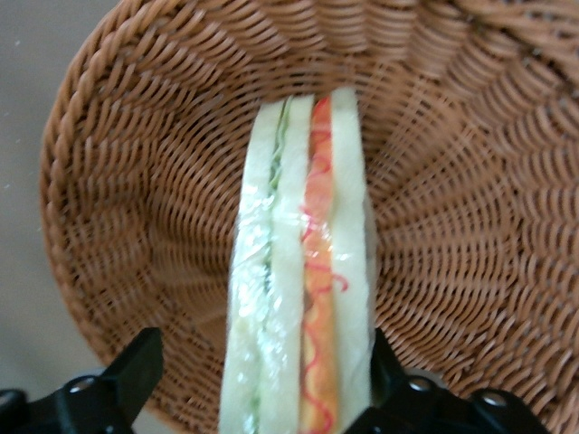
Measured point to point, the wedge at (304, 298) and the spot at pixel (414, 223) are 10.0 cm apart.
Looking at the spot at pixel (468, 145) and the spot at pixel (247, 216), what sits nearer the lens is the spot at pixel (247, 216).
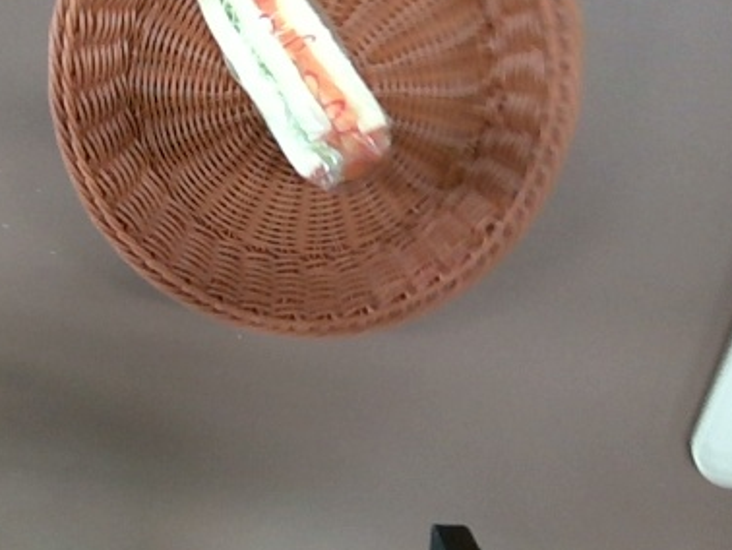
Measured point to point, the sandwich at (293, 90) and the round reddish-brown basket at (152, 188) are 14.6 cm apart.
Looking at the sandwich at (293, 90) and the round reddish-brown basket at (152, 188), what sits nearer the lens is the sandwich.
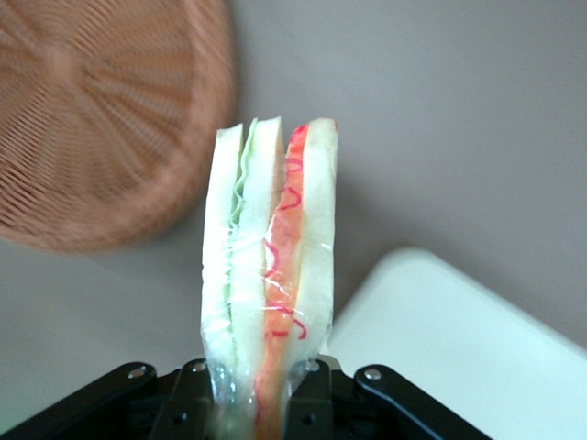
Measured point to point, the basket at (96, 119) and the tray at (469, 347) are 38.9 cm apart.
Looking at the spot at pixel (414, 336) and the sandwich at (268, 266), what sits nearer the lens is the sandwich at (268, 266).
